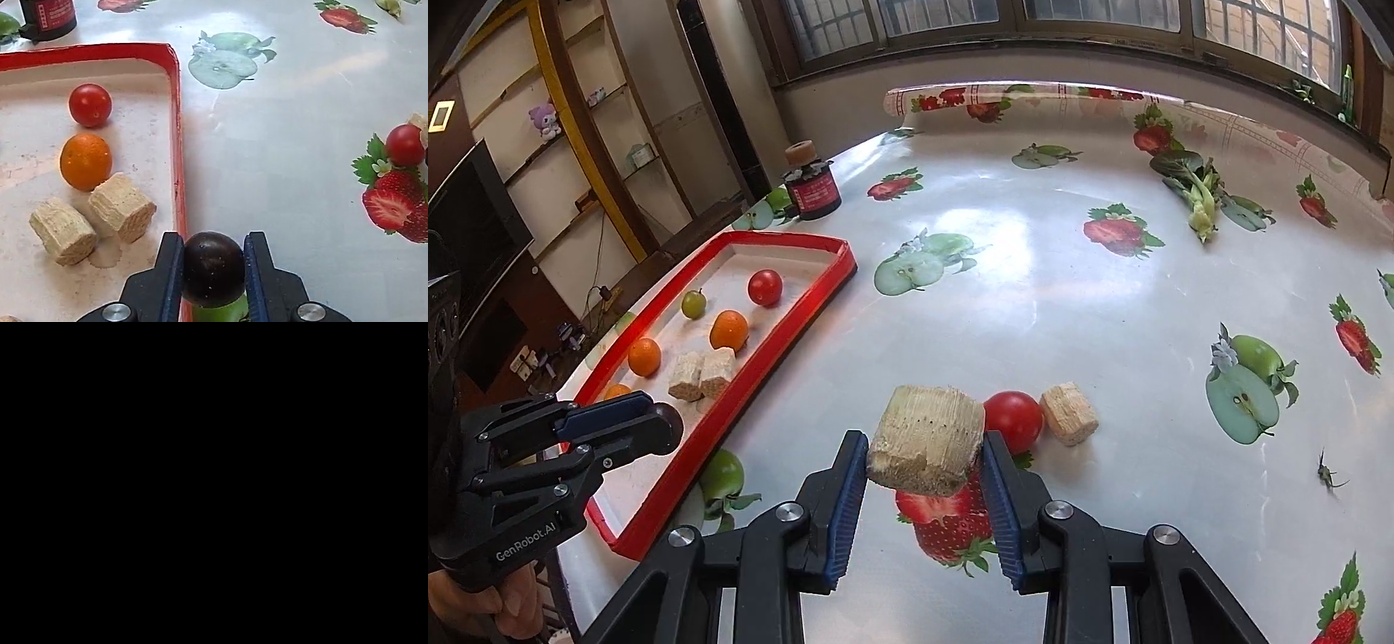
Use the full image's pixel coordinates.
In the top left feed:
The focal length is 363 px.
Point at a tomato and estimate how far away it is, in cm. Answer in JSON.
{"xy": [90, 104], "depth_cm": 24.4}
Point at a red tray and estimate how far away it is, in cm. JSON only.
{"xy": [178, 141], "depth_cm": 22.8}
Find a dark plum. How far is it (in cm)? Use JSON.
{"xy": [213, 274], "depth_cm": 10.7}
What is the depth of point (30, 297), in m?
0.174
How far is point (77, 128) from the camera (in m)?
0.259
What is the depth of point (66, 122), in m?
0.263
